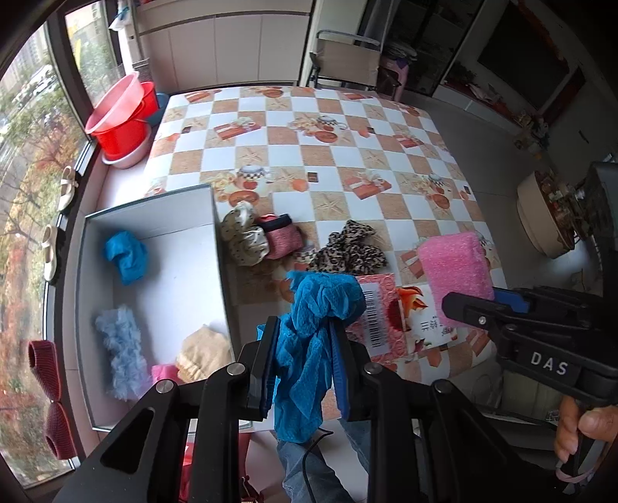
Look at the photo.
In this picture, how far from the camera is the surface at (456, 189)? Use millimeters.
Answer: roughly 488 millimeters
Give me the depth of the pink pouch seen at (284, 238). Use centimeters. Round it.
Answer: roughly 33 centimeters
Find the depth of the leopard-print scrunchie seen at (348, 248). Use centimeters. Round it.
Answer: roughly 36 centimeters
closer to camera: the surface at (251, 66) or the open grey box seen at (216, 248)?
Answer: the open grey box seen at (216, 248)
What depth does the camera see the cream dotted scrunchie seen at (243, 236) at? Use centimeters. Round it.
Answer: roughly 31 centimeters
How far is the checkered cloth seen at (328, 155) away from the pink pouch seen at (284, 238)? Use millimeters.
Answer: roughly 233 millimeters
